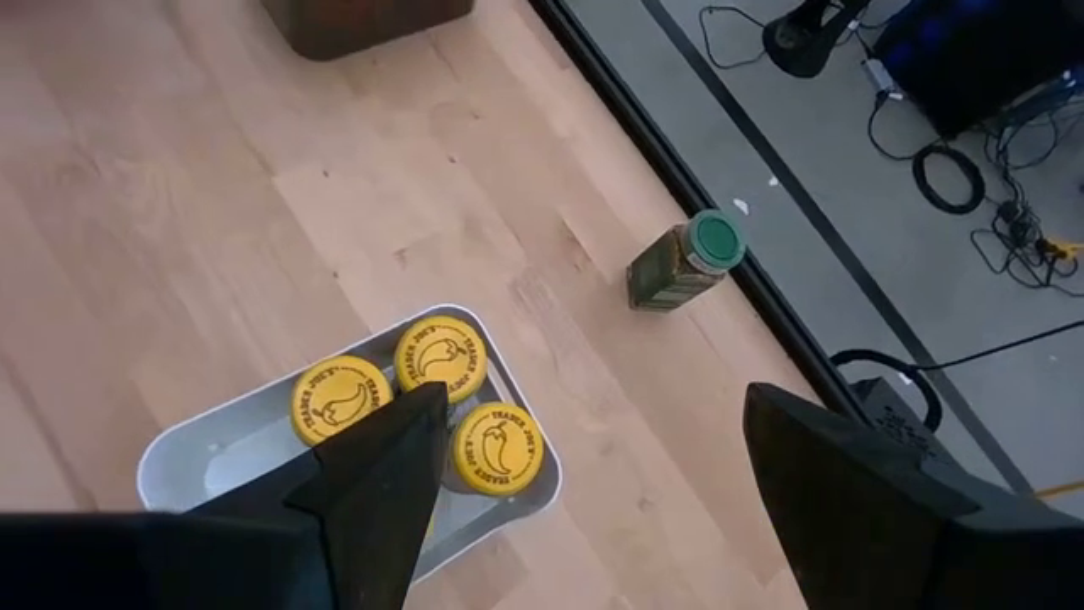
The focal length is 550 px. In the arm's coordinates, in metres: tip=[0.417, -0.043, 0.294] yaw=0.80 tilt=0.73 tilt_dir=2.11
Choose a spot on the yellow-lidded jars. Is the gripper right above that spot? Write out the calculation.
Yellow-lidded jars: at (441, 353)
Spot straight below the gripper: (481, 465)
Error right in the picture ≈ -0.024 m
Error up in the picture ≈ 0.058 m
Picture right, in the arm's axes = (cos(yaw), sin(yaw)) = (cos(0.80), sin(0.80)) = (0.697, 0.717)
Picture up, in the arm's axes = (-sin(yaw), cos(yaw)) = (-0.717, 0.697)
Move = error right × picture right + error up × picture up = -0.024 × (0.697, 0.717) + 0.058 × (-0.717, 0.697) = (-0.058, 0.023) m
New position = tip + move = (0.417, -0.043) + (-0.058, 0.023) = (0.359, -0.020) m
Distance to move = √((-0.058)² + 0.023²) = 0.062 m
Lined up (within 0.02 m)? 0.062 ≥ 0.02, so no
